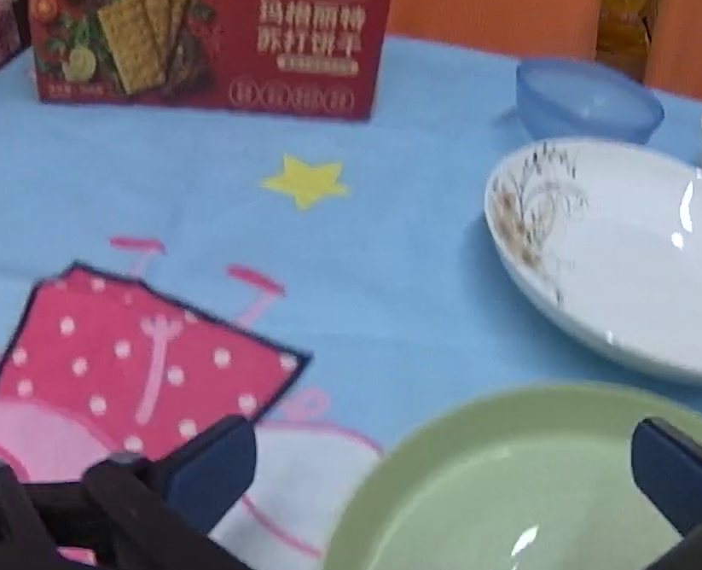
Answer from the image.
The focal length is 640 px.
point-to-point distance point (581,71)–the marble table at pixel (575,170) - can't see any marble table
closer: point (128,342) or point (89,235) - point (128,342)
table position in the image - (93,215)
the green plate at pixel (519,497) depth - 193mm
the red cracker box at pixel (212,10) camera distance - 342mm
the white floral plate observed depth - 311mm
